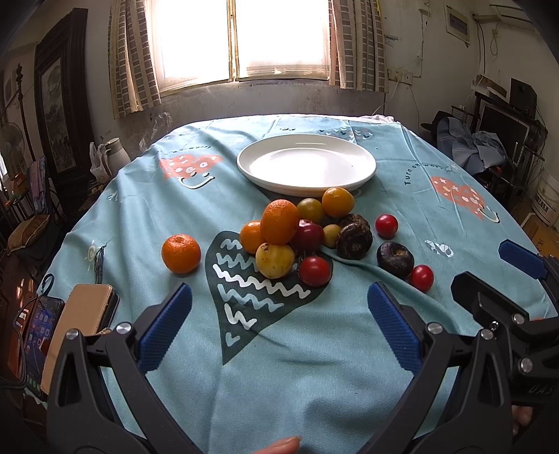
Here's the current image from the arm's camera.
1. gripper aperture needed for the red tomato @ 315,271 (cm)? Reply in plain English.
The width across the red tomato @ 315,271 works out to 3.3 centimeters.
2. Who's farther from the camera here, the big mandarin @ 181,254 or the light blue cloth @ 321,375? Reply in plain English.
Between the big mandarin @ 181,254 and the light blue cloth @ 321,375, the greater distance from the camera belongs to the big mandarin.
